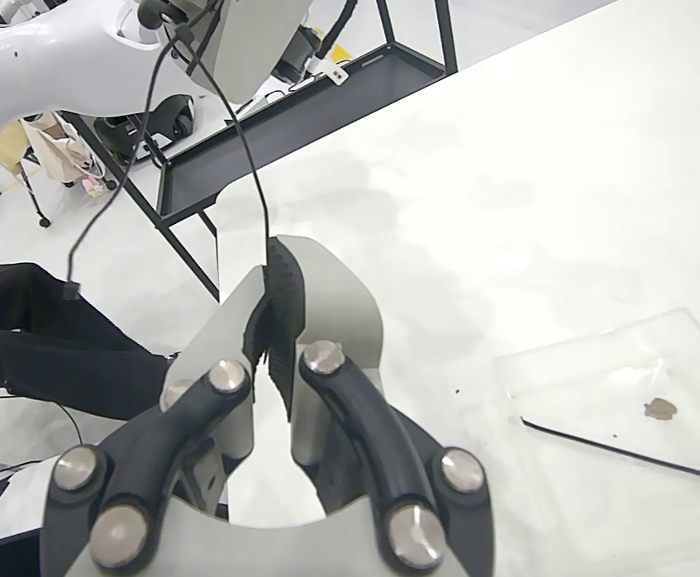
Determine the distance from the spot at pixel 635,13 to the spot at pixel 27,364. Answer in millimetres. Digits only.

1051

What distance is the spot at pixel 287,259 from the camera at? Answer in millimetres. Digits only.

100

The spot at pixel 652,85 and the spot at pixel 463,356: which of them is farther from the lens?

spot at pixel 652,85

